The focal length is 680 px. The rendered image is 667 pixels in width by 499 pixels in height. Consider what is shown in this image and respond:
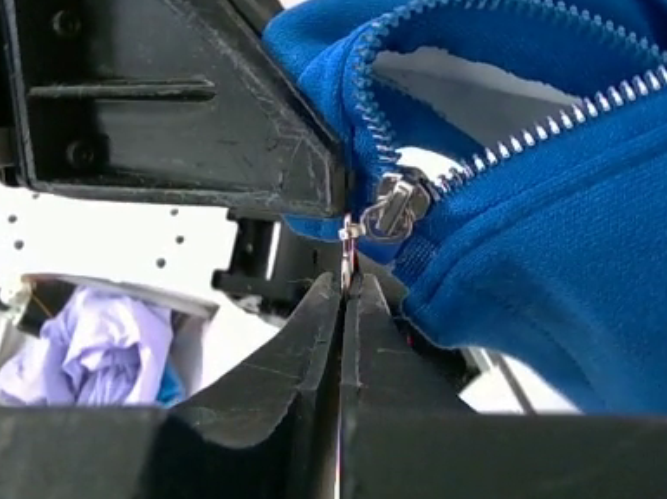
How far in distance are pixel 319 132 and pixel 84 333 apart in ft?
2.206

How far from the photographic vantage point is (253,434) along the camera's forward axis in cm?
6.6

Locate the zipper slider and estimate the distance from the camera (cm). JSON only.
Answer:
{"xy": [394, 208], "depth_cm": 11.9}

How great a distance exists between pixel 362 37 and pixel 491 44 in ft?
0.086

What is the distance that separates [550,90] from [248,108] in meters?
0.061

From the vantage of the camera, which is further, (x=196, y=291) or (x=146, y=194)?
(x=196, y=291)

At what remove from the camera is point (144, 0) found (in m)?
0.143

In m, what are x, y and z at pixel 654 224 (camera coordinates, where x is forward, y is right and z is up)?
(0.105, 0.050, 0.004)

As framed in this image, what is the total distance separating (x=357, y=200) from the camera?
128mm

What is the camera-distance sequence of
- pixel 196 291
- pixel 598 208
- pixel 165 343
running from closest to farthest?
pixel 598 208
pixel 196 291
pixel 165 343

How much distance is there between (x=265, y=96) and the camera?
0.422 ft

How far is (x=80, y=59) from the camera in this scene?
15.7 cm

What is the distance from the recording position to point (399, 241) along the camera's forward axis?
0.122 metres

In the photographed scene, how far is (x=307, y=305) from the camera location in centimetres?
12.2

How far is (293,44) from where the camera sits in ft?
0.434

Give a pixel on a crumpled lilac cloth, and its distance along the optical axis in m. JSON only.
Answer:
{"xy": [103, 343], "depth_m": 0.720}

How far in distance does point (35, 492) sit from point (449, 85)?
119 millimetres

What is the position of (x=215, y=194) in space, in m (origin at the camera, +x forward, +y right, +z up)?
(0.141, -0.025, 0.011)

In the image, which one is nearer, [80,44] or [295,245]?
[80,44]
